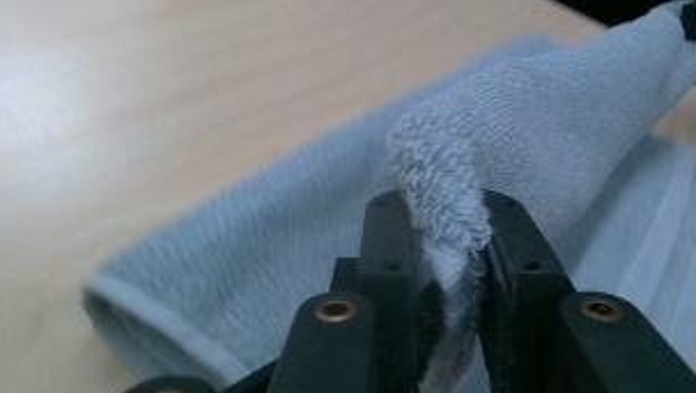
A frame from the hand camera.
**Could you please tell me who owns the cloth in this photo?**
I'm sorry, but the photo can't show who owns it.

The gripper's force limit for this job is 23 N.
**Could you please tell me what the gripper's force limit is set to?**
23 N.

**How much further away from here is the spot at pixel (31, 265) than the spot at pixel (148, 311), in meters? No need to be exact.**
0.05

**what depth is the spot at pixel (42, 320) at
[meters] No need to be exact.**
0.19

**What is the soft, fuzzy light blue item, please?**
A towel.

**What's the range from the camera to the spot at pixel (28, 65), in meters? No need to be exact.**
0.29

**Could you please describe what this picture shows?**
A dark gripper is pinching part of a light blue towel that lies partly folded on a pale, wood-like surface.

